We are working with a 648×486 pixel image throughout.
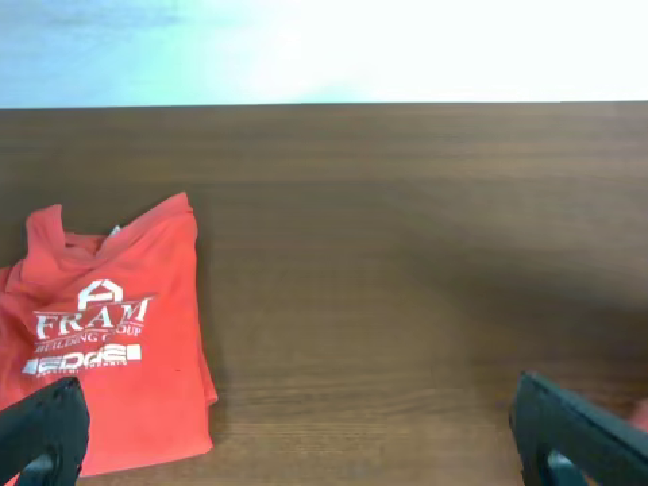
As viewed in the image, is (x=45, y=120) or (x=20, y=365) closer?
(x=20, y=365)

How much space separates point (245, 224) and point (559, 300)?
1.076 feet

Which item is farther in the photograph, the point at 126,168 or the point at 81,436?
the point at 126,168

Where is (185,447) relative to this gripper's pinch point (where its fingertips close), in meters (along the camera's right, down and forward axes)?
(-0.099, 0.121, 0.229)

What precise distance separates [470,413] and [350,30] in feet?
1.46

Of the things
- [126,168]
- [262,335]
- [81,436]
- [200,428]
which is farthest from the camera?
[126,168]

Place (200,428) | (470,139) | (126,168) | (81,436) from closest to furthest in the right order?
(81,436), (200,428), (126,168), (470,139)

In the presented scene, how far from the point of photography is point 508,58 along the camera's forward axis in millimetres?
575

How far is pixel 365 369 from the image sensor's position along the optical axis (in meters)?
0.39

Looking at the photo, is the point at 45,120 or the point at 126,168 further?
the point at 45,120

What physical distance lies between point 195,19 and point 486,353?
0.49 metres

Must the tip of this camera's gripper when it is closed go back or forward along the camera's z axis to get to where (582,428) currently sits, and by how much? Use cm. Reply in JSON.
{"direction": "back", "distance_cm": 2.1}

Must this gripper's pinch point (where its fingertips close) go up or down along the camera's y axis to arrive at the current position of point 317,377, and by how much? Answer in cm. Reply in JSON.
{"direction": "down", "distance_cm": 8.3}

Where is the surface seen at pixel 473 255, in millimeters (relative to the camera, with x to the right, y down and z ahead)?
(155, 13, 464)

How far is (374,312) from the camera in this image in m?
0.42

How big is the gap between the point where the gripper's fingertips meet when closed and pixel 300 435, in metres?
0.28

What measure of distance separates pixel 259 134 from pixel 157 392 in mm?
354

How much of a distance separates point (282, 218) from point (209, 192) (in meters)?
0.10

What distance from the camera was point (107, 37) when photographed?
1.734 ft

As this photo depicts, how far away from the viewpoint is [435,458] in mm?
345

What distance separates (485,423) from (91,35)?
60.6 centimetres

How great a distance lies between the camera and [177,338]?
0.37 meters

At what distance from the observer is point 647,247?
0.48 m

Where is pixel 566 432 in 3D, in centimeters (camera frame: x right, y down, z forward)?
(4.3, 3.3, 7.9)

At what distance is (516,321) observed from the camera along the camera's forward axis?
41.9 cm

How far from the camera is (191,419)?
1.093 feet

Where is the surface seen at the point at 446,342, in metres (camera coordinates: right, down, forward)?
(0.111, 0.091, 0.405)
